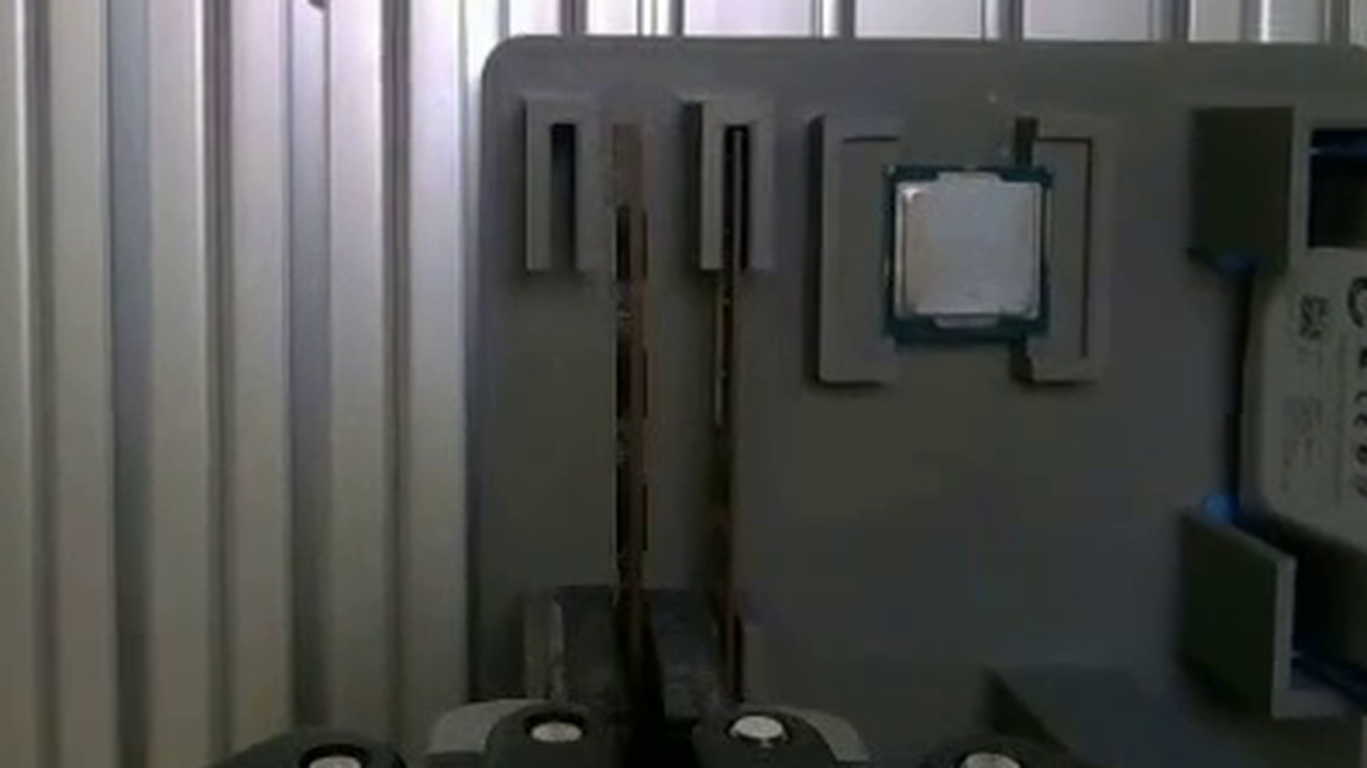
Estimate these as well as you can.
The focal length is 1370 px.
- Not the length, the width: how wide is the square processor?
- 0.034 metres.
